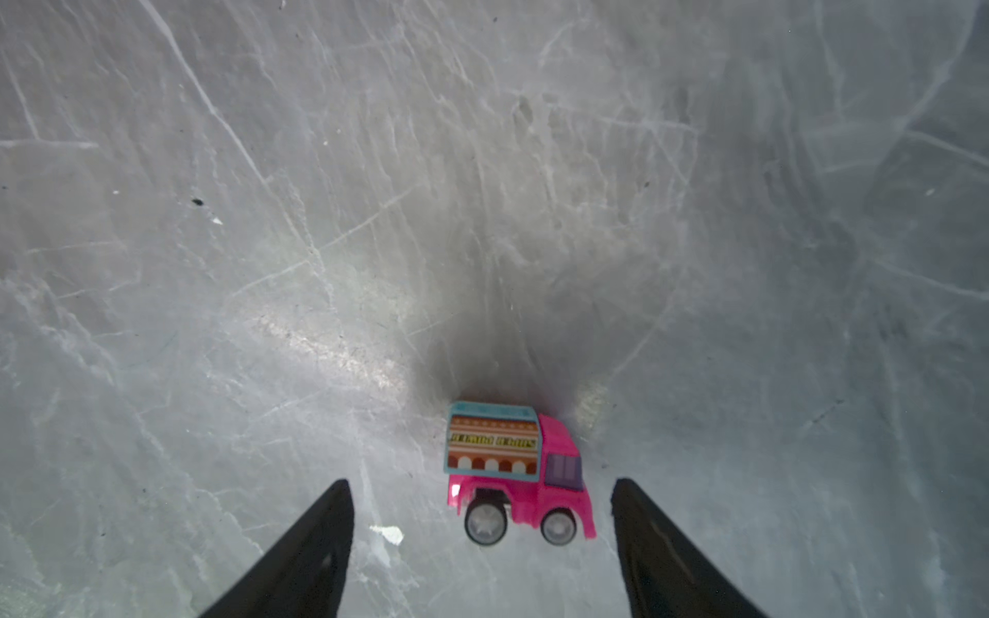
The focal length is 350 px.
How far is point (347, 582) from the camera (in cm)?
14.3
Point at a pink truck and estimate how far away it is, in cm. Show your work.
Location: (513, 456)
Opposite edges: (448, 473), (581, 473)
Apparent size = 581 − 448 = 133 px
Physical size ≈ 4.1 cm
Depth = focal length × physical size ÷ apparent size = 350 × 4.1 ÷ 133 = 10.8 cm
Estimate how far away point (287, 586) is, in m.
0.07
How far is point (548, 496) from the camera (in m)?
0.10
